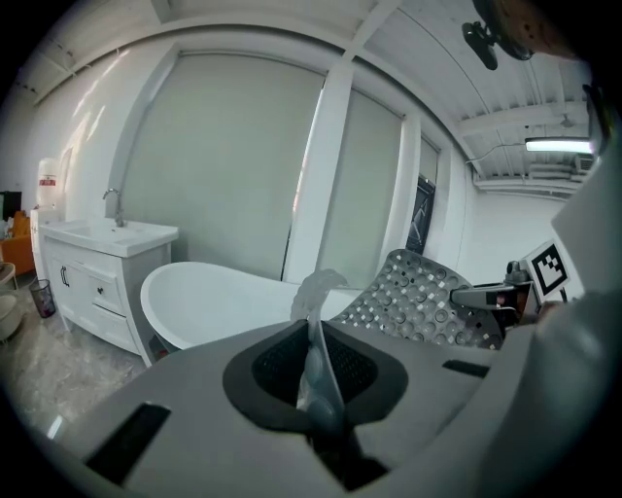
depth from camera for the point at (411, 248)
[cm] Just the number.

184.6

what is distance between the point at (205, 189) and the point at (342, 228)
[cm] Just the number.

117.4

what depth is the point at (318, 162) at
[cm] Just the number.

101.2

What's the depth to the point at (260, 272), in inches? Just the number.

46.1

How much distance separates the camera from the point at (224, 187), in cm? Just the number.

95.7

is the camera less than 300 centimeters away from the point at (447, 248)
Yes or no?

yes

